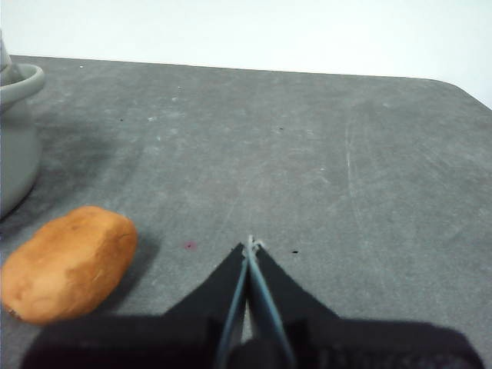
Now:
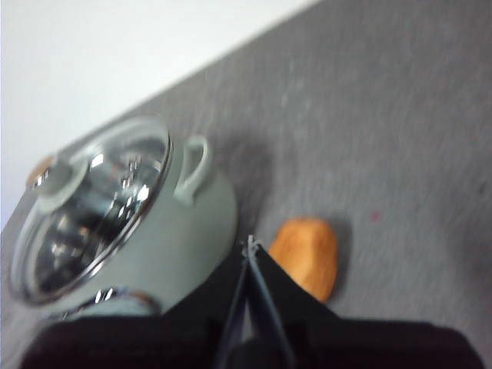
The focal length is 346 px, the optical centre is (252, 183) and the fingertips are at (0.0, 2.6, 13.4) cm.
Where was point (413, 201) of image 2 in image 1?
[232, 243]
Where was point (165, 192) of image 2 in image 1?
out of view
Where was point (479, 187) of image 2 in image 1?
[294, 249]
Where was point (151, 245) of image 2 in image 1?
out of view
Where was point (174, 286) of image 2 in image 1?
out of view
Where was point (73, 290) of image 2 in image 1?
out of view
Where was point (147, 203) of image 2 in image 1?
out of view
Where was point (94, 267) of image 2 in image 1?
out of view
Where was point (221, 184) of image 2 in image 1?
[30, 140]
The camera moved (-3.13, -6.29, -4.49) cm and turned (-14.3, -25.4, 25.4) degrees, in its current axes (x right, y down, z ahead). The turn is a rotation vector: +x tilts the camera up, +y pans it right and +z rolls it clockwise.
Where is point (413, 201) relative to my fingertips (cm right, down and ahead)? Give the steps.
In image 1: (232, 243)
Lens distortion: small
Corrected for the turn = (232, 243) rotated by (14.3, 25.4, -25.4) degrees = (398, 126)
Shift in y = 126 - 201 = -75 px
Pixels from centre = 126 - 183 = -57 px
Depth = (focal length × move down - pixels from centre × move ahead) / shift = (346 × (-6.29) - (-57) × (-4.49)) / (-75) = (-2176.34 - 255.93) / (-75) = -2432.27 / (-75) = 32.4 cm
Right of the camera = (x - centre x) × depth / focal length = (413 - 252) × 32.4 / 346 = 15.1 cm
Down from the camera = (y - centre y) × depth / focal length = (201 - 183) × 32.4 / 346 = 1.7 cm
Offset = (right, down, depth) - fingertips = (15.1, 1.7, 32.4) - (0.0, 2.6, 13.4) = (15.1, -0.9, 19.0) cm
If I closed now, would that point be between the fingertips? no
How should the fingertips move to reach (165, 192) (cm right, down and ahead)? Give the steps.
In image 1: out of view, so can't triangulate
Depth by eye ≈ 32.3 cm
Right of the camera = (x - centre x) × depth / focal length = (165 - 252) × 32.3 / 346 = -8.1 cm
Down from the camera = (y - centre y) × depth / focal length = (192 - 183) × 32.3 / 346 = 0.8 cm
Offset = (right, down, depth) - fingertips = (-8.1, 0.8, 32.3) - (0.0, 2.6, 13.4) = (-8.1, -1.8, 18.9) cm
If I closed now, would that point be between the fingertips? no
